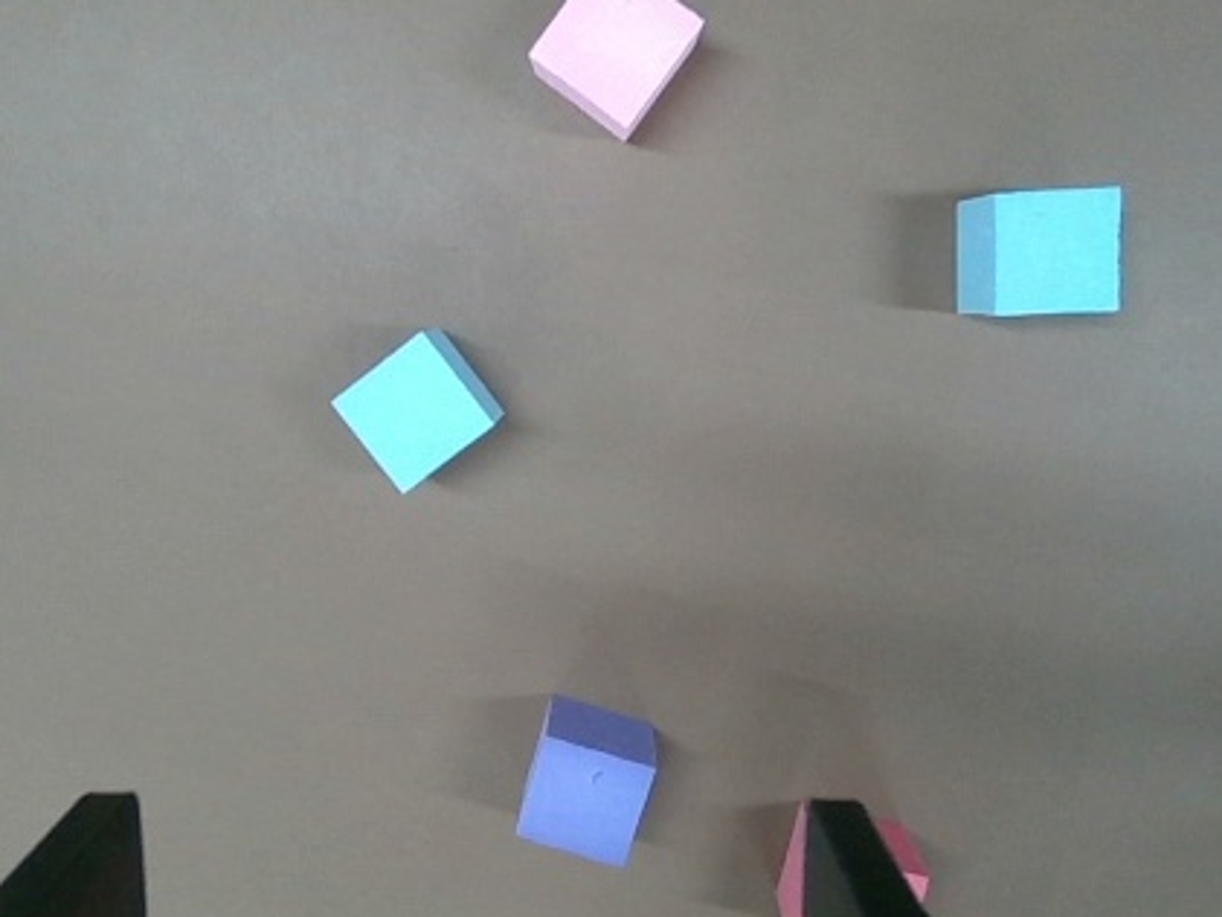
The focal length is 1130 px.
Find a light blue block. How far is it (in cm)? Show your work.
Pixel: (422, 404)
Endpoints: (366, 449), (469, 369)
Size in the image = sqrt((469 - 366)^2 + (449 - 369)^2) = 130 px
True size ≈ 6.6 cm
Depth = focal length * true size / size in the image = 1130 * 6.6 / 130 = 57.4 cm
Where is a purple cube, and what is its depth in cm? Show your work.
Pixel: (596, 758)
Endpoints: (568, 852), (611, 711)
Size in the image = sqrt((611 - 568)^2 + (852 - 711)^2) = 147 px
True size ≈ 8.0 cm
Depth = focal length * true size / size in the image = 1130 * 8.0 / 147 = 61.5 cm
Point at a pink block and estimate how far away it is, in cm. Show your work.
Pixel: (622, 36)
Endpoints: (563, 7), (667, 81)
Size in the image = sqrt((667 - 563)^2 + (81 - 7)^2) = 128 px
True size ≈ 6.2 cm
Depth = focal length * true size / size in the image = 1130 * 6.2 / 128 = 54.7 cm
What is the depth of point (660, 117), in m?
0.603
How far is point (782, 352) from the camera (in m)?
0.615
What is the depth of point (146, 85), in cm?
61.7
